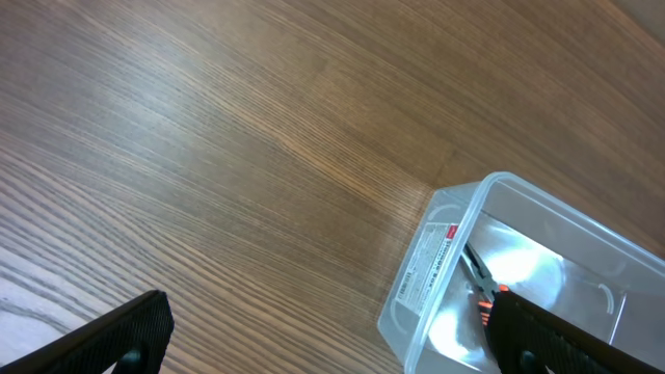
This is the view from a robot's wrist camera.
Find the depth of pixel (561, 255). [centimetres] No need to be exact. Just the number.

39

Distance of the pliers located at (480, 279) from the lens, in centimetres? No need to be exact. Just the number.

36

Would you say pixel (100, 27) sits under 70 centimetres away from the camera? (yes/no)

yes

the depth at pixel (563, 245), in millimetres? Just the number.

372

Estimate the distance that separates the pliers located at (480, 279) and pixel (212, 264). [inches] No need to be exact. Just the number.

11

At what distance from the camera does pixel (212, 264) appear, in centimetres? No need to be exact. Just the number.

31

